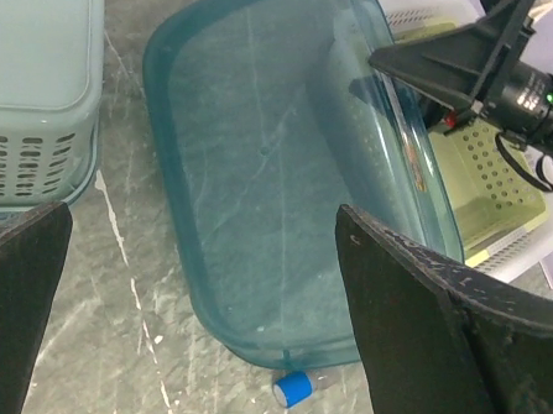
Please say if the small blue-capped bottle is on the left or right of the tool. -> right
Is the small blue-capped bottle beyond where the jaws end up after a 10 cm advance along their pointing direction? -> nope
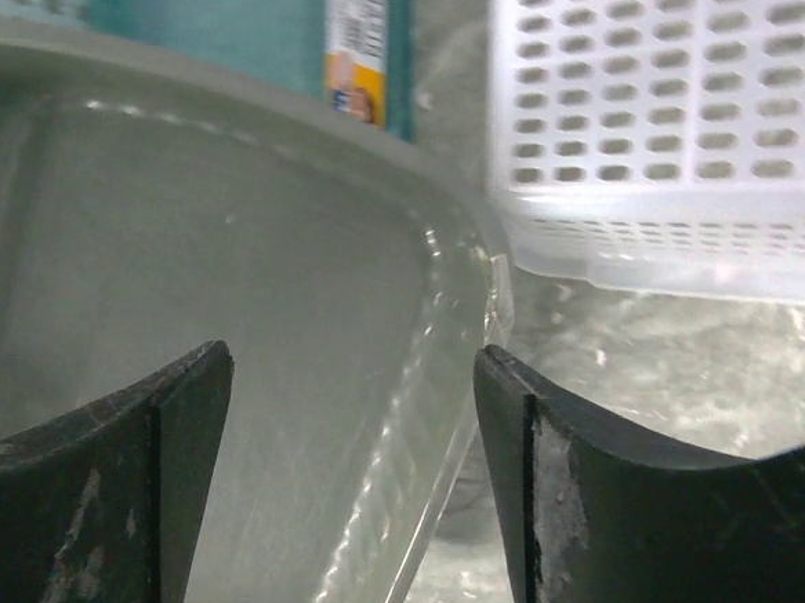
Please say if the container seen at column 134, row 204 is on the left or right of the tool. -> left
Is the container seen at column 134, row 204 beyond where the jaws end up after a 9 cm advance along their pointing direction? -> yep
